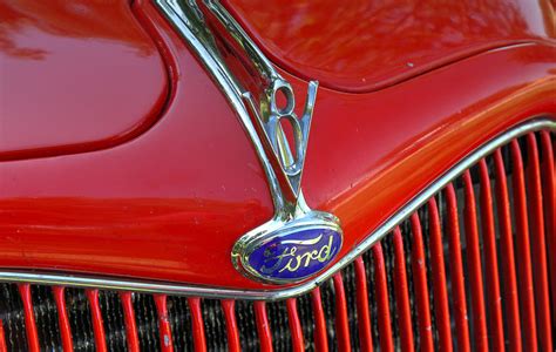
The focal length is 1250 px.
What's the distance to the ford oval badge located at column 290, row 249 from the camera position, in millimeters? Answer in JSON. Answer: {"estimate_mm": 784}
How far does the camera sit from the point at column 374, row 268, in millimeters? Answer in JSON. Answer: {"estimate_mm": 864}
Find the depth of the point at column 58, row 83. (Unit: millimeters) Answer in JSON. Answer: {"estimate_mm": 769}
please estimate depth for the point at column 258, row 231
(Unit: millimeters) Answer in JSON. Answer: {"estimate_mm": 784}
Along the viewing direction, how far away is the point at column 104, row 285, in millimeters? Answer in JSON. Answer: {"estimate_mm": 777}
